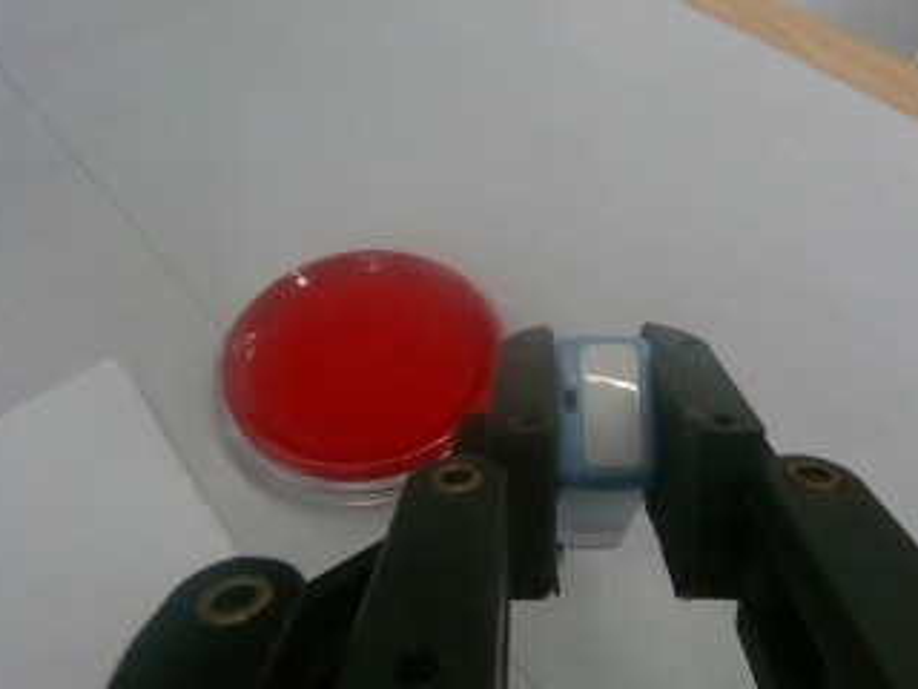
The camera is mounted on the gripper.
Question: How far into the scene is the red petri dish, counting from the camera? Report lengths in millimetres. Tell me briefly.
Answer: Estimated at 172 mm.

